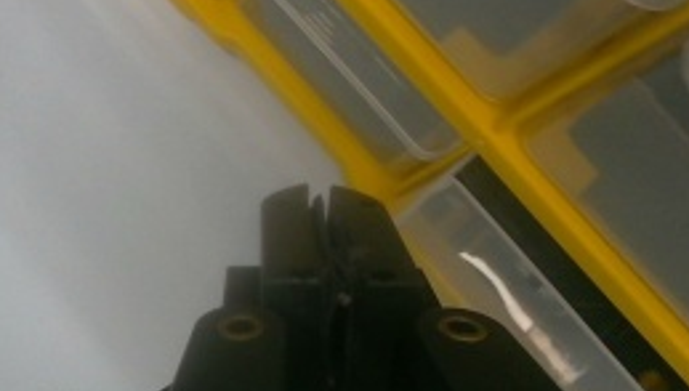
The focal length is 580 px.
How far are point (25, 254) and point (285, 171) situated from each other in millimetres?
129

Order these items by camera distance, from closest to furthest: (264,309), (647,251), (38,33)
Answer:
(264,309), (647,251), (38,33)

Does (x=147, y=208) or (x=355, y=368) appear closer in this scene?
(x=355, y=368)

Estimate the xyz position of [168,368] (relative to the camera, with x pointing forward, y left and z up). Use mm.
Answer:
(254, 80, -79)

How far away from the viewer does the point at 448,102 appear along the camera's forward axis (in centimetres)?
17.8

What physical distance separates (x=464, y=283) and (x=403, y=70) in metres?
0.071

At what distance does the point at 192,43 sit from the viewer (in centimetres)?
28.4

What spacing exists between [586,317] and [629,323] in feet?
0.041

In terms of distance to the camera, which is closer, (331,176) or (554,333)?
(554,333)

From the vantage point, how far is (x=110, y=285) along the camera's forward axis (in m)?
0.254

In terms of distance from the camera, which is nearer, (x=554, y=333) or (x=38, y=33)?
(x=554, y=333)

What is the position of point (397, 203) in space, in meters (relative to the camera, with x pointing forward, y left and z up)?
(0.258, -0.022, -0.004)

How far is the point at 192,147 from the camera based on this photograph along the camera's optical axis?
0.275m

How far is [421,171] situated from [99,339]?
0.524ft

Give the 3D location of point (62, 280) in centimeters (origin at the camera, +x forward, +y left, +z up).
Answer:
(24.9, 12.9, -3.9)

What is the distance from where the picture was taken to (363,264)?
0.082 meters

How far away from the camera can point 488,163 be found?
18.7cm

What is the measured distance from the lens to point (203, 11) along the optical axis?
0.864 feet

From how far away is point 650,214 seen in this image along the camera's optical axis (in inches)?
6.37

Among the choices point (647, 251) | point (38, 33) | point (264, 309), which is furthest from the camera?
point (38, 33)

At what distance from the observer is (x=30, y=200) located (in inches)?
9.92

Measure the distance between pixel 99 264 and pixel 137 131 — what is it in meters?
0.066

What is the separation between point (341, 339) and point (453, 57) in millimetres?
113
